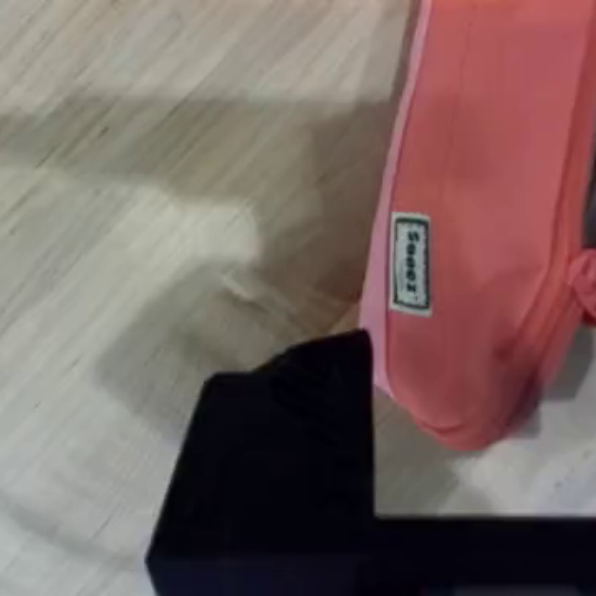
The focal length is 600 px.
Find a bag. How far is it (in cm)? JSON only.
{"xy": [543, 81], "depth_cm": 18.7}
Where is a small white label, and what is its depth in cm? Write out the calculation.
Pixel: (411, 224)
Edges: (409, 214), (411, 313)
Size in pixels = sqrt((411 - 409)^2 + (313 - 214)^2) = 99 px
True size: about 3.6 cm
Distance = focal length * true size / size in pixels = 600 * 3.6 / 99 = 21.8 cm
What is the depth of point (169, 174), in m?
0.23
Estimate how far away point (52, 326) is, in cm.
23.2
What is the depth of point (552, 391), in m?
0.29
